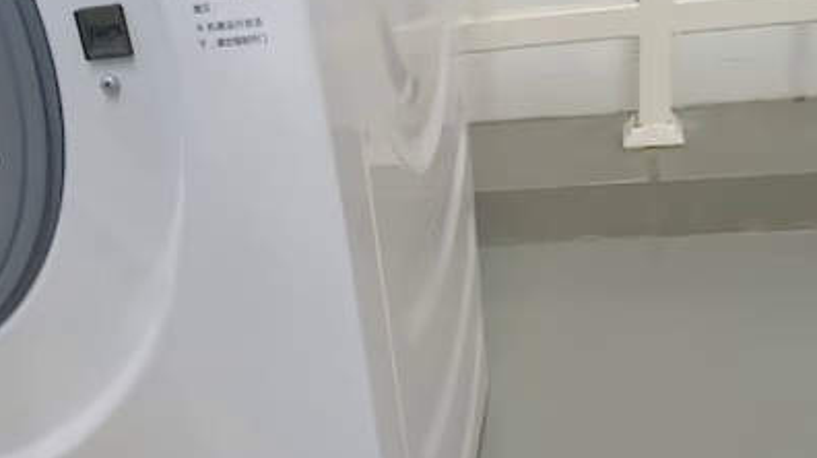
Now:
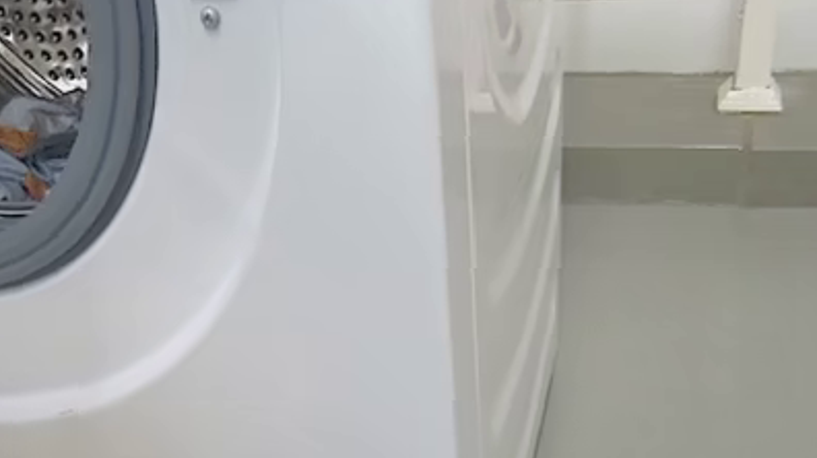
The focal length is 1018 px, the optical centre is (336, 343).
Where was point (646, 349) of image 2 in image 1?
[576, 379]
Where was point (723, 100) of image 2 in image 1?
[627, 137]
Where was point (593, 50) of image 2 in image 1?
[498, 99]
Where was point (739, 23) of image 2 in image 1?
[636, 64]
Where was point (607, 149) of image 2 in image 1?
[519, 191]
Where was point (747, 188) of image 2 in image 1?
[661, 218]
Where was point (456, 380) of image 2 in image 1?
[376, 415]
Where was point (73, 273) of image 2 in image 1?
out of view
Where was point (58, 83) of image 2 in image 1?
out of view
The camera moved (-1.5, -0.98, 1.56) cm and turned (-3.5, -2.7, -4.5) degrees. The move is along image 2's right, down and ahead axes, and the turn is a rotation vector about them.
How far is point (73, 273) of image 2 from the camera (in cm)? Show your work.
In image 1: out of view, so can't triangulate
Depth ≈ 50.5 cm
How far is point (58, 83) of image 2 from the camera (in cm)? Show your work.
In image 1: out of view, so can't triangulate
Depth ≈ 73.8 cm
